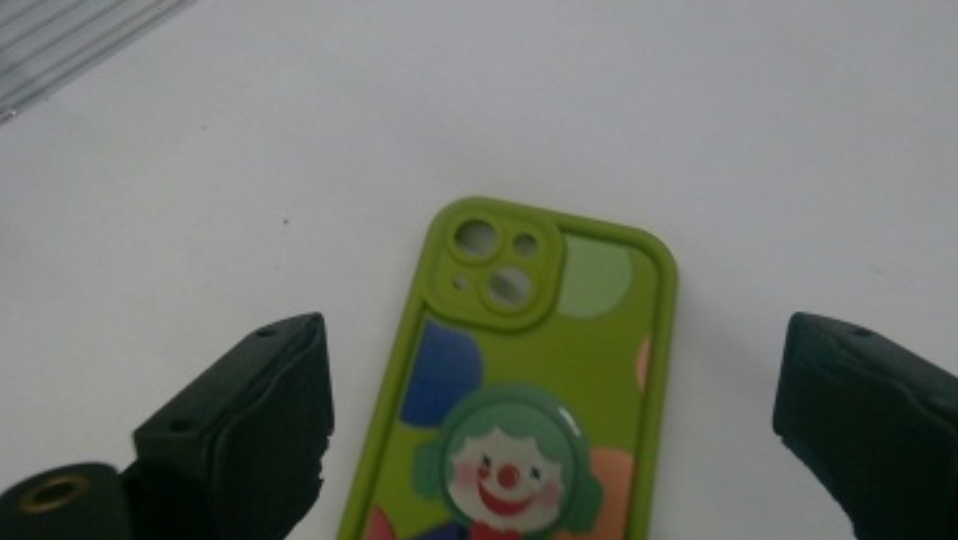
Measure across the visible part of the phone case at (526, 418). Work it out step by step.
True size ≈ 7.5 cm
Edges: (377, 400), (657, 434)
Size in the image = √((657 - 377)² + (434 - 400)²) = 282 px
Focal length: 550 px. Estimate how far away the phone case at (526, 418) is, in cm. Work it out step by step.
Depth = focal length · true size / size in the image = 550 · 7.5 / 282 = 14.6 cm
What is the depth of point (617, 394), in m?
0.15
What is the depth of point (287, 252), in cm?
17.5
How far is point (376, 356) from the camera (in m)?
0.16
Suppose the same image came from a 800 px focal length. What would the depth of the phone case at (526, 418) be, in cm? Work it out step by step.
Depth = focal length · true size / size in the image = 800 · 7.5 / 282 = 21.3 cm
